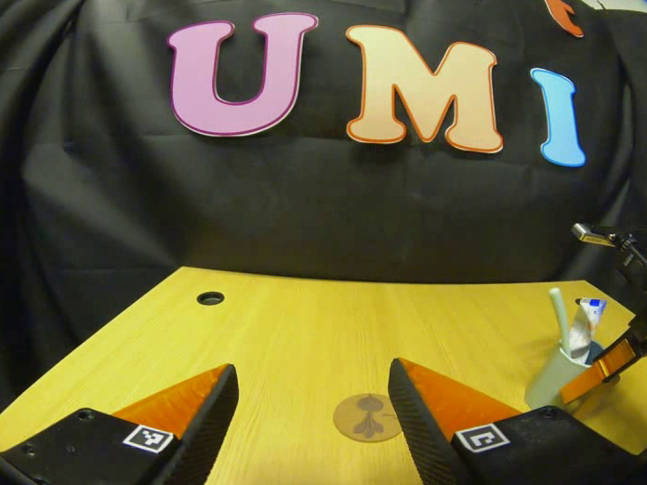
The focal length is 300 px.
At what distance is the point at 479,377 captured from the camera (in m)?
0.341

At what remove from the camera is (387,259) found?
2.086 ft

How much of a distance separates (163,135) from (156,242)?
26.6 centimetres

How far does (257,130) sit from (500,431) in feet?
1.885

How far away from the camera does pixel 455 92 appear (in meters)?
0.499

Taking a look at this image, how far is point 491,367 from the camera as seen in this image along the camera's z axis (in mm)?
359

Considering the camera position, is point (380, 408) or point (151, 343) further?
point (151, 343)

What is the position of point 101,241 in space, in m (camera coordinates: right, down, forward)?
(-0.500, -0.002, 0.537)

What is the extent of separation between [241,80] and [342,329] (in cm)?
53.9

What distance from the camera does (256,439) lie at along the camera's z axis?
229 millimetres

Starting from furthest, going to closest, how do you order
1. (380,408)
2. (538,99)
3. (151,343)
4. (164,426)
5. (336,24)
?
1. (538,99)
2. (336,24)
3. (151,343)
4. (380,408)
5. (164,426)

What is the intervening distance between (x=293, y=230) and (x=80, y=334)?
27.97 inches

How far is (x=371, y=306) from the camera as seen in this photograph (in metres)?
0.539

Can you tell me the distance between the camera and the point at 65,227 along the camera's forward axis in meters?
0.505

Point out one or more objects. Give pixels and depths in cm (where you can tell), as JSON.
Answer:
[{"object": "cup", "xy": [551, 377]}, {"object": "yellow wooden desk", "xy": [298, 335], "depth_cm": 42.4}, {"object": "coaster", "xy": [367, 417], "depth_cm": 26.4}]

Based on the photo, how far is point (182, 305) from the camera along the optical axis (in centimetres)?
47.5

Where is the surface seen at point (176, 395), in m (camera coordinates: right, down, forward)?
(-0.062, 0.074, 0.099)

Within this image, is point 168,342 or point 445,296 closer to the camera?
point 168,342
